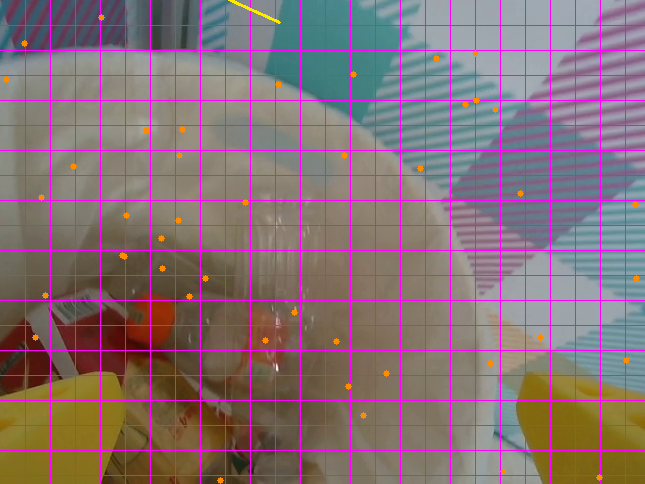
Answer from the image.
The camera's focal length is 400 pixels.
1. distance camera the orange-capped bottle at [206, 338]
approx. 27.4 centimeters
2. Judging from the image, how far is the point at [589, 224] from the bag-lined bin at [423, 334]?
approx. 16.8 centimeters
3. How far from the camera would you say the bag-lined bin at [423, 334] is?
approx. 20.8 centimeters
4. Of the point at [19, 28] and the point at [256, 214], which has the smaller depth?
the point at [19, 28]
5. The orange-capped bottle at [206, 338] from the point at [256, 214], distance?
approx. 9.9 centimeters
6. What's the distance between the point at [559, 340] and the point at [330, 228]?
approx. 24.9 centimeters
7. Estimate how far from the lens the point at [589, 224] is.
approx. 28.1 centimeters
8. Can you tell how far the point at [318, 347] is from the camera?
approx. 33.7 centimeters
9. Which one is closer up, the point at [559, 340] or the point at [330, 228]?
the point at [330, 228]
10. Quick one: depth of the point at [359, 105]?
approx. 29.8 centimeters
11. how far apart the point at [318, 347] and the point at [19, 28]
approx. 29.3 centimeters
